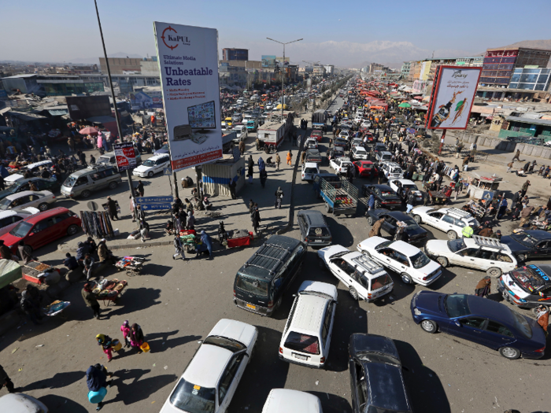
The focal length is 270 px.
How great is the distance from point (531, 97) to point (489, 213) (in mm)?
69017

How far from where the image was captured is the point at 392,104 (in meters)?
67.7

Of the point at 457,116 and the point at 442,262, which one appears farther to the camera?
the point at 457,116

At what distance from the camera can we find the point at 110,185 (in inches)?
795

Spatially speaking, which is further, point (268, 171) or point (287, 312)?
point (268, 171)

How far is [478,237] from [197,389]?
42.4ft

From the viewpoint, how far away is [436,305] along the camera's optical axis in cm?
894

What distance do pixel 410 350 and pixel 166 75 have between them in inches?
564

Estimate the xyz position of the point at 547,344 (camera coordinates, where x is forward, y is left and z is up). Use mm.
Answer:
(8562, -8522, -4341)

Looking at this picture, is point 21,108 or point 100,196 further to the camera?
point 21,108

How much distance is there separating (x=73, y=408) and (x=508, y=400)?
1066 centimetres

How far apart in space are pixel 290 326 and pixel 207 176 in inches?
527

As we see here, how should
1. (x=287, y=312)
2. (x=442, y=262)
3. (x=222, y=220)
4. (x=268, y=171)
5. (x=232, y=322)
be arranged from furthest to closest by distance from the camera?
(x=268, y=171), (x=222, y=220), (x=442, y=262), (x=287, y=312), (x=232, y=322)

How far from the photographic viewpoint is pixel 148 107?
48312mm

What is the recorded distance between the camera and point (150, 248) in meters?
13.3

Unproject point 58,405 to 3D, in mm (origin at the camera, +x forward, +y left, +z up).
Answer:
(6586, 5227, -4800)

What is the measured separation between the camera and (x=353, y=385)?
260 inches

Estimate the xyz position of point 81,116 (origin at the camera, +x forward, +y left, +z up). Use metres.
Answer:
(33.91, 24.08, 11.13)

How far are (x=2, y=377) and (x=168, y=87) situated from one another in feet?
37.7

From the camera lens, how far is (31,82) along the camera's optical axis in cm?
4084

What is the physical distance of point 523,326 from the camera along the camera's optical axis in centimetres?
816

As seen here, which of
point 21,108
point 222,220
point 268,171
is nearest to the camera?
point 222,220

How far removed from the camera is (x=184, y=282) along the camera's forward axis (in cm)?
1099
